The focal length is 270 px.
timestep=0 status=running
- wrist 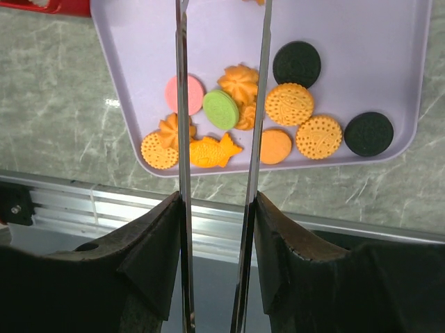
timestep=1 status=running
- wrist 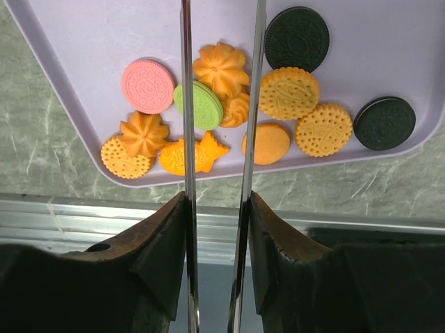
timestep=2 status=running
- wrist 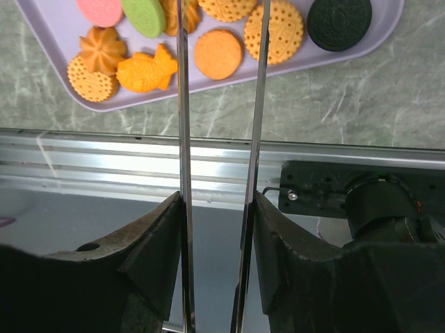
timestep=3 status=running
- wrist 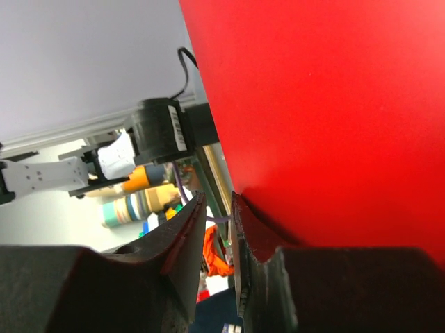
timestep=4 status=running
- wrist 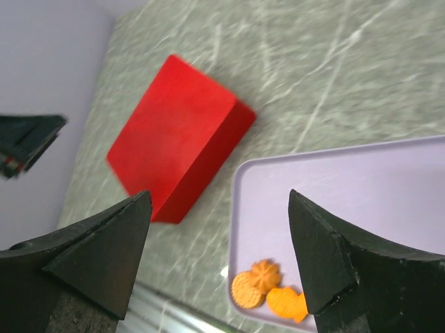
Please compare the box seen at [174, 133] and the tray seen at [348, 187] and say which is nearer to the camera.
the tray

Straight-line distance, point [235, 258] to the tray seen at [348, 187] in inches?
7.4 in

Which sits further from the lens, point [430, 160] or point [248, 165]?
point [248, 165]

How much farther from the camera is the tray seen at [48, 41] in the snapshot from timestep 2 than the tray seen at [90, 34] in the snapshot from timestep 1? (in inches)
2.1 in

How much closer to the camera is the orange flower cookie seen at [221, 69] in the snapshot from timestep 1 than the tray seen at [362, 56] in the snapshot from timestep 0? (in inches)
2.3 in

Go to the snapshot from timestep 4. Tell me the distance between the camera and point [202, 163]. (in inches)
16.8 in

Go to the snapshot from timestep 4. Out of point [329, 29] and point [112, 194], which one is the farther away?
point [112, 194]

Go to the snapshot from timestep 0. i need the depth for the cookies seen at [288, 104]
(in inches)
10.6 in

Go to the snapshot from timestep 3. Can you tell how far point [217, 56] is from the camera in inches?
5.0 in

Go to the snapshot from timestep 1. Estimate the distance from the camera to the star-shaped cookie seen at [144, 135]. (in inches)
9.2 in

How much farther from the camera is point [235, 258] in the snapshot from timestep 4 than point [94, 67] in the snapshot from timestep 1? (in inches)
7.2 in

